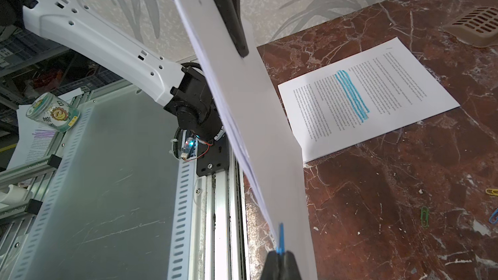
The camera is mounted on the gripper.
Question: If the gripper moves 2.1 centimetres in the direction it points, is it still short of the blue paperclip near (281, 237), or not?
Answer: No.

